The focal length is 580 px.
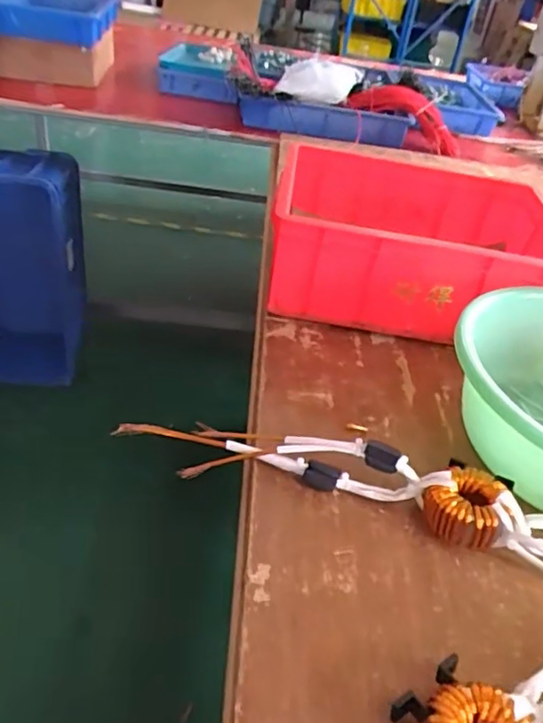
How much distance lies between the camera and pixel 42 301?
1534mm

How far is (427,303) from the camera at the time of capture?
0.729 metres

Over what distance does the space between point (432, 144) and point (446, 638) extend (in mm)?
1195

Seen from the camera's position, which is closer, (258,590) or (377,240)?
(258,590)

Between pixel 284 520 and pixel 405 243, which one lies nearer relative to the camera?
pixel 284 520

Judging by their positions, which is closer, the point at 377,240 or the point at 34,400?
the point at 377,240

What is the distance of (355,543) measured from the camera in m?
0.514

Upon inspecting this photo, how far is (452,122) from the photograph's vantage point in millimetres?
1536

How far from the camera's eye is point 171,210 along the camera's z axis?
238.9 cm

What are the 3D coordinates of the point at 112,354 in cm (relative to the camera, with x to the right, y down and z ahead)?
(-46.9, -2.1, 173.7)

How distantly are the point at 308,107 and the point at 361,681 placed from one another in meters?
1.173

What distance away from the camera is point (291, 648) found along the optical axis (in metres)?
0.432

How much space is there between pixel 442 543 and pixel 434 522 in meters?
0.022

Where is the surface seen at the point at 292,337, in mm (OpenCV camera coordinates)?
(27, -30, 735)

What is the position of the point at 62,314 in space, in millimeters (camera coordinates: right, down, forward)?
(-562, -127, 1583)

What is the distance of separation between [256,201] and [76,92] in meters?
1.201

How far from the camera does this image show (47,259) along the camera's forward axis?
140.4 centimetres

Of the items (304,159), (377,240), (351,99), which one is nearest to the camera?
(377,240)

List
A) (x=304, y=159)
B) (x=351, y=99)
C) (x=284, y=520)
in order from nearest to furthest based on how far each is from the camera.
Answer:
1. (x=284, y=520)
2. (x=304, y=159)
3. (x=351, y=99)

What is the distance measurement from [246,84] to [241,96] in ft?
0.137

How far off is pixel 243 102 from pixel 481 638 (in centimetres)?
117.3

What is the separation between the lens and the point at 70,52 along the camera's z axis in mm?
1252

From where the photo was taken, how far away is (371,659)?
1.433ft
